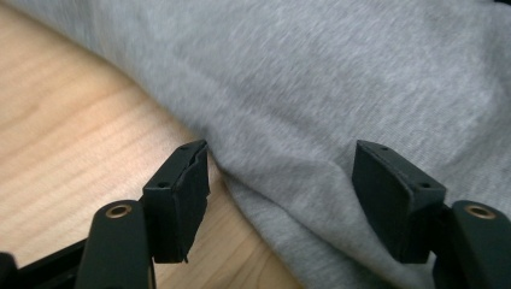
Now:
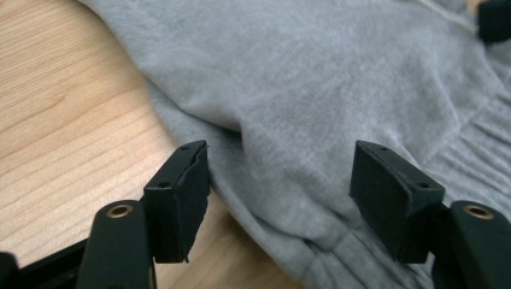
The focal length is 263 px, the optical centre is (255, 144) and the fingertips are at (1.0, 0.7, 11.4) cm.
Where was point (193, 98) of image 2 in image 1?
[186, 105]
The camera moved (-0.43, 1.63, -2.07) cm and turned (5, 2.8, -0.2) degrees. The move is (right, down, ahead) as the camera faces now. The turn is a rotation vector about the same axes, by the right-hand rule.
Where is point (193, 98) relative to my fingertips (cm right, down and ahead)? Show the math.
Same point in image 1: (186, 105)
Lens distortion: small
With the camera's turn undone = (186, 105) rotated by (-5, -2.8, 0.2) degrees = (173, 128)
Disparity in y = 128 − 98 = 30 px
Pixels from centre = 128 − 144 = -16 px
Depth = (focal length × move down − pixels from centre × move ahead) / disparity = (263 × 1.63 − (-16) × (-2.07)) / 30 = (428.69 − 33.12) / 30 = 395.57 / 30 = 13.2 cm
Right of the camera = (x − centre x) × depth / focal length = (193 − 255) × 13.2 / 263 = -3.1 cm
Down from the camera = (y − centre y) × depth / focal length = (98 − 144) × 13.2 / 263 = -2.3 cm
From the fingertips = (right, down, depth) − fingertips = (-3.1, -2.3, 13.2) − (1.0, 0.7, 11.4) = (-4.1, -3.0, 1.8) cm
Would the fingertips close on that exact spot? no
